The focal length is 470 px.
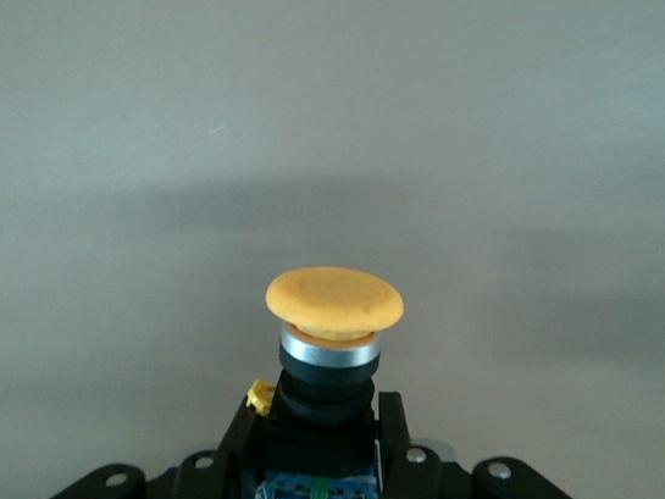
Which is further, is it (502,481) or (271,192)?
(271,192)

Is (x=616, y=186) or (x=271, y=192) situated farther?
(x=271, y=192)

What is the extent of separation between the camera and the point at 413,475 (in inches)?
4.28

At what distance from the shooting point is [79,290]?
33.3 cm

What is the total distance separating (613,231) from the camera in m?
0.249

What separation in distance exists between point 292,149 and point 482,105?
111mm

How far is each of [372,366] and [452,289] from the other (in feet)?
0.507

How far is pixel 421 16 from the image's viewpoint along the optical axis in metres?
0.250

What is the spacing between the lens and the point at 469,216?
0.265 meters

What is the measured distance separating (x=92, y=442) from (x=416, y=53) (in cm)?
35.3

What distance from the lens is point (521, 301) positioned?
268 millimetres

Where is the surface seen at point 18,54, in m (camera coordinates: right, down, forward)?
(-0.199, -0.124, 0.305)

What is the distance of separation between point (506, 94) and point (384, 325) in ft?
0.570

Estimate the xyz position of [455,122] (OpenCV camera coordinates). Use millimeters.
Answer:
(68, -70, 256)

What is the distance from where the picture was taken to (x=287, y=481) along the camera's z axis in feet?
0.444

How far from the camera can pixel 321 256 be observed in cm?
29.0

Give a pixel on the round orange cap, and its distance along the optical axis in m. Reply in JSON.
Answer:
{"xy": [333, 299], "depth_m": 0.136}
